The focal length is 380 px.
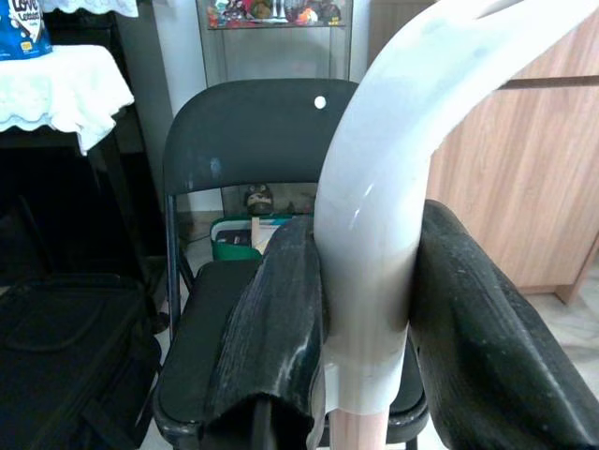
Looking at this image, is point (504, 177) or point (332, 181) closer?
point (332, 181)

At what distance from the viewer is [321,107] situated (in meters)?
0.656

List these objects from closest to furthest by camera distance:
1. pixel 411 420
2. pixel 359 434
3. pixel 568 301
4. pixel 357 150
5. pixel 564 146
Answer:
pixel 357 150
pixel 359 434
pixel 411 420
pixel 564 146
pixel 568 301

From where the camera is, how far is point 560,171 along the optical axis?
0.949 metres

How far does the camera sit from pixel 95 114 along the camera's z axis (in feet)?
2.384

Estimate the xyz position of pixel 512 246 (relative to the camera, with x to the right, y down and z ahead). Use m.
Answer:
(0.596, 0.072, 1.065)

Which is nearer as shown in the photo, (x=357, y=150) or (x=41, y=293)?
(x=357, y=150)

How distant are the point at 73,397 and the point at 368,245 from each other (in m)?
0.842

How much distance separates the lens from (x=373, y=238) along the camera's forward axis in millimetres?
69

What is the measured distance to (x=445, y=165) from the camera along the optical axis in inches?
36.25

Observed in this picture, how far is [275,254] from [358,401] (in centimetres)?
5.3

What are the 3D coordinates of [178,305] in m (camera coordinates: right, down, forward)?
(-0.222, 0.153, 0.684)

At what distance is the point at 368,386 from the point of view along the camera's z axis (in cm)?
9.6

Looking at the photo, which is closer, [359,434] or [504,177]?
[359,434]

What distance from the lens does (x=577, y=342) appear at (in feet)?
3.443

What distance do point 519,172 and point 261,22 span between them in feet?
2.481

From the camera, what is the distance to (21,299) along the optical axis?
92.8cm

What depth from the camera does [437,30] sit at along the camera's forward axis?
0.204 ft

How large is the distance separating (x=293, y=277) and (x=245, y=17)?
41.45 inches

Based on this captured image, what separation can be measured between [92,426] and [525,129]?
3.683 ft

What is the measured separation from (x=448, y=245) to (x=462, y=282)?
11 millimetres

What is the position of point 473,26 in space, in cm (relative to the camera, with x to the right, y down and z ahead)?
(2.7, -3.1, 6.0)

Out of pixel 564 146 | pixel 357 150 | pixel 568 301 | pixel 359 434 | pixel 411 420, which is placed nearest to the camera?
pixel 357 150
